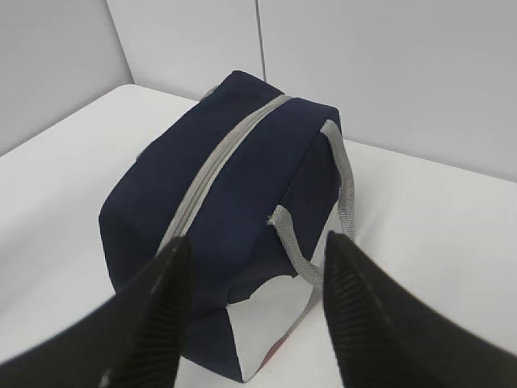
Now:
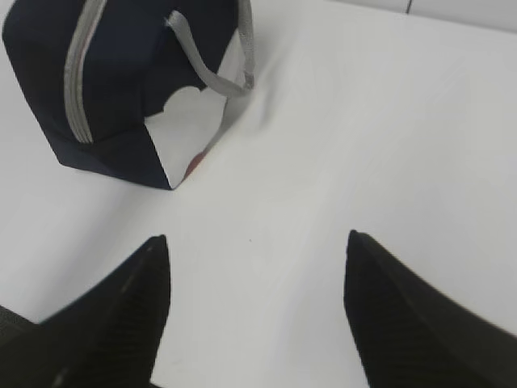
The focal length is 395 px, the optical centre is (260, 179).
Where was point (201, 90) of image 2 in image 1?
[293, 277]
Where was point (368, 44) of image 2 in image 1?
[481, 220]
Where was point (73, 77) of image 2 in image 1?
hidden
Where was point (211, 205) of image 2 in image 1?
out of view
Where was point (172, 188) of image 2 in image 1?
[244, 381]
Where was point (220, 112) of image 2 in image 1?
[308, 293]
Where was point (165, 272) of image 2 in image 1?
on the gripper
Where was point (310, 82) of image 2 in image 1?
[412, 260]
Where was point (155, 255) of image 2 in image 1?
on the gripper
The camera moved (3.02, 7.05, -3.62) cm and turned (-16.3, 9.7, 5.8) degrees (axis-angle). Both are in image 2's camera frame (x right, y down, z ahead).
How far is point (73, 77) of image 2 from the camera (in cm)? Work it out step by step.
Match in image 1: hidden, so can't triangulate
Depth by eye ≈ 31.2 cm
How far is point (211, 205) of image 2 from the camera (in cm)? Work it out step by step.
Match in image 1: out of view, so can't triangulate
Depth by eye ≈ 43.3 cm
